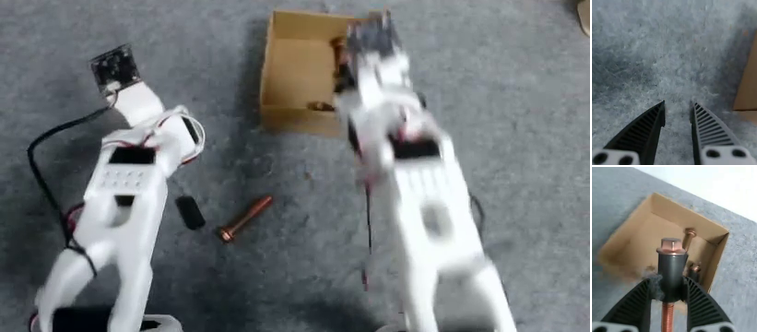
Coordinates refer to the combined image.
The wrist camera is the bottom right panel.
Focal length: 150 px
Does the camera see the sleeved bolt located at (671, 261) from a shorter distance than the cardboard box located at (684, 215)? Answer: yes
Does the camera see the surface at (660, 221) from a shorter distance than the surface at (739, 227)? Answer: yes
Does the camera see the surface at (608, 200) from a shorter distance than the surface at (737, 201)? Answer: yes
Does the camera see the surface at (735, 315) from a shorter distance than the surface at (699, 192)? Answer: yes
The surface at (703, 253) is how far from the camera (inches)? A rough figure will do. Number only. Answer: 12
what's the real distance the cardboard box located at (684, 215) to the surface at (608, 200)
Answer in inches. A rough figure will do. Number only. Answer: 6
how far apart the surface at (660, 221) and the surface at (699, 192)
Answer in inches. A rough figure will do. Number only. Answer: 6
